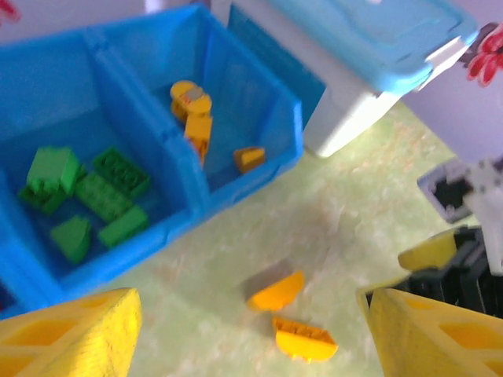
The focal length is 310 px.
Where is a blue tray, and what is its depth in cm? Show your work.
Location: (86, 90)
Opposite edges: (112, 23), (159, 248)
Size in the image = sqrt((159 - 112)^2 + (248 - 23)^2) = 230 px
True size: about 25.7 cm
Distance = focal length * true size / size in the image = 310 * 25.7 / 230 = 34.6 cm
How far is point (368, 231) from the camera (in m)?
0.42
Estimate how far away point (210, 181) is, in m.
0.40
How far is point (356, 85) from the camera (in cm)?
33.3
